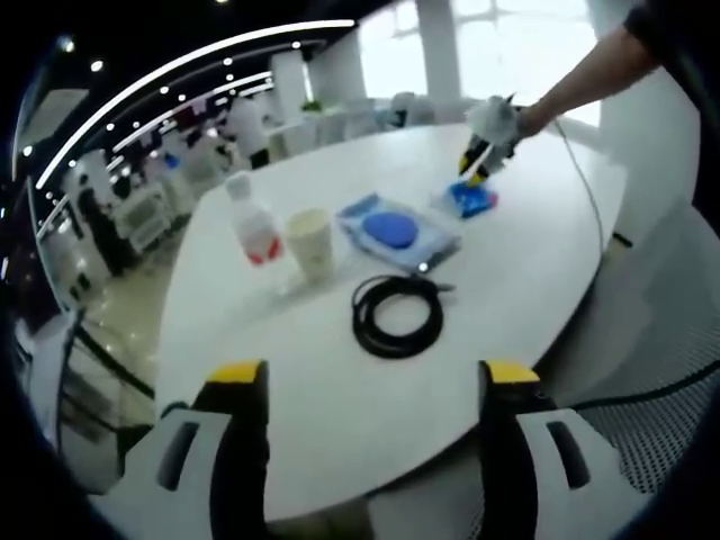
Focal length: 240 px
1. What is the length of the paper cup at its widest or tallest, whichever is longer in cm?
About 10.0 cm.
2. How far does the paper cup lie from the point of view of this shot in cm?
About 29.2 cm.
